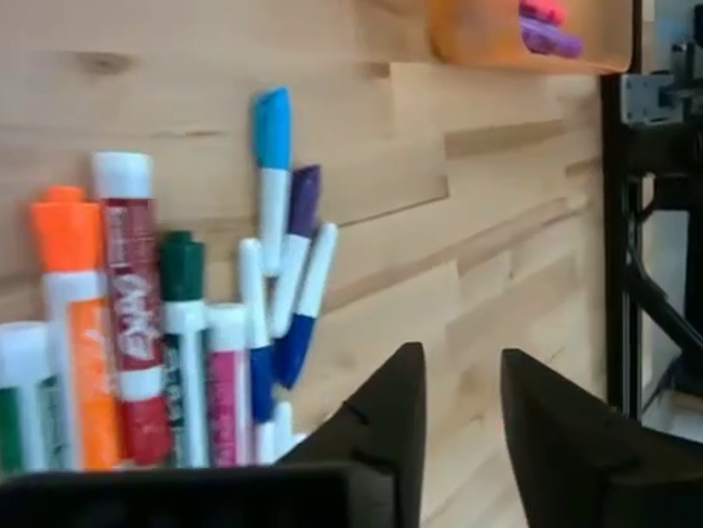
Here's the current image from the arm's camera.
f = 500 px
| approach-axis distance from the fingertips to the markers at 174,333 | 7.9 centimeters |
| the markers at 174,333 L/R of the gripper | left |
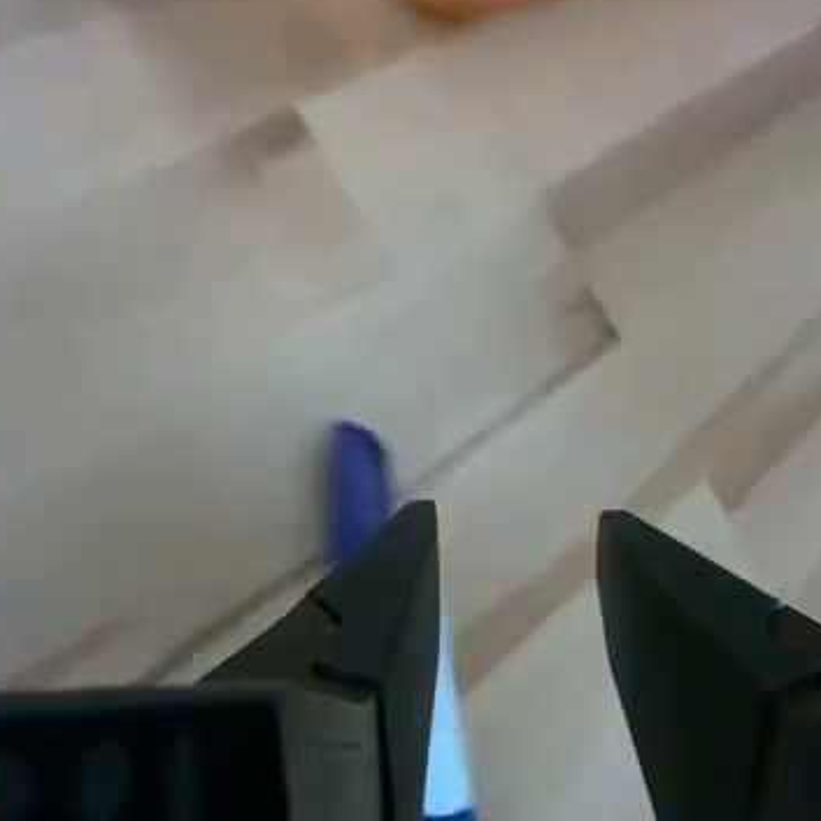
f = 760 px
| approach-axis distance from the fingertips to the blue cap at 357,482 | 4.9 centimeters |
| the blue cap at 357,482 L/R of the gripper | left |
